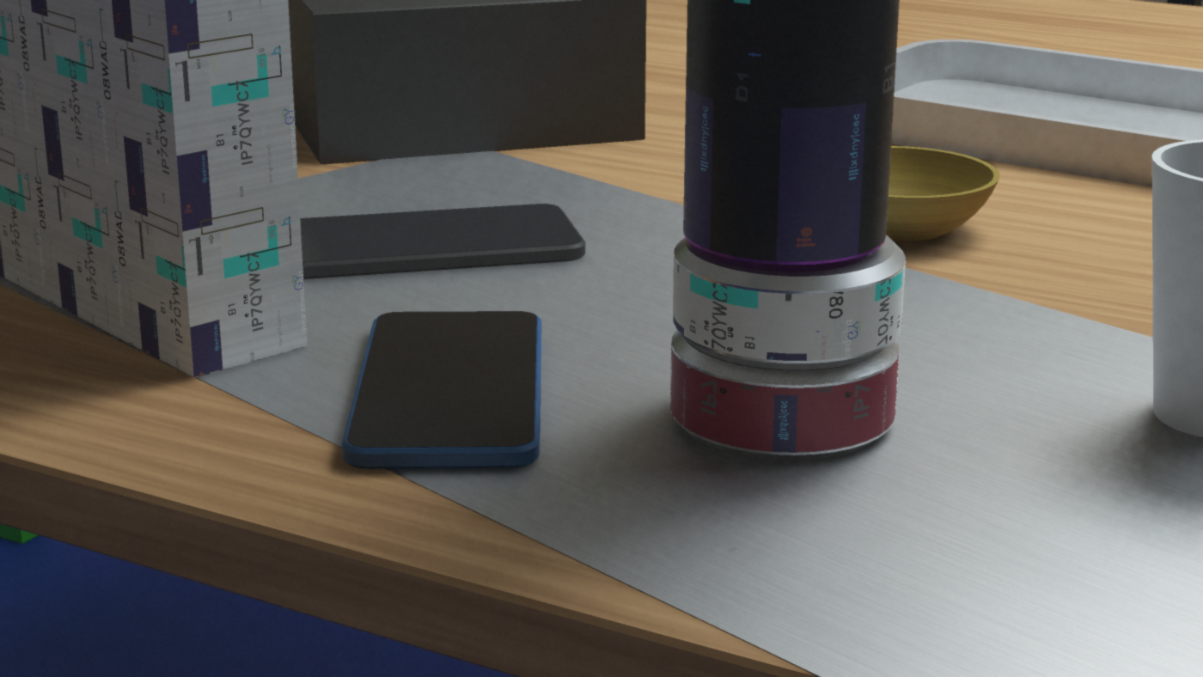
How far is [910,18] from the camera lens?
147.6 cm

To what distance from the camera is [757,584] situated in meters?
0.603

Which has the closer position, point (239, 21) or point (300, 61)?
point (239, 21)

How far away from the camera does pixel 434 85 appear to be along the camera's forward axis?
42.34 inches

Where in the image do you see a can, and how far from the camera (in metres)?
(789,310), 0.668 metres

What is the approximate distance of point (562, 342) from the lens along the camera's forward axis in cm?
80.6

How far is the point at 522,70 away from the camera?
108.8 cm

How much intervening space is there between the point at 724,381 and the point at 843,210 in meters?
0.075

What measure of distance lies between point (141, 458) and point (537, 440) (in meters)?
0.144

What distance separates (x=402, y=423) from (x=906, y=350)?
22.3 centimetres

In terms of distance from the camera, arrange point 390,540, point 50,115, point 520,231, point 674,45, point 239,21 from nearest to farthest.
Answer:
point 390,540 < point 239,21 < point 50,115 < point 520,231 < point 674,45

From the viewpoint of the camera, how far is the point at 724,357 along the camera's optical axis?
686 millimetres

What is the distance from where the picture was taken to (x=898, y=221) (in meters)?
0.917

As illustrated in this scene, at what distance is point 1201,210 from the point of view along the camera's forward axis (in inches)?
26.74

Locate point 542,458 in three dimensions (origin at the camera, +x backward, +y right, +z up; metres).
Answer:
(-0.694, -0.021, -0.043)

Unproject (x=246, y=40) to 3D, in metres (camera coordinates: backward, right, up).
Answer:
(-0.741, -0.138, 0.115)

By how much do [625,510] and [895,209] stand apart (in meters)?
0.313

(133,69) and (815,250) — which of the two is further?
(133,69)
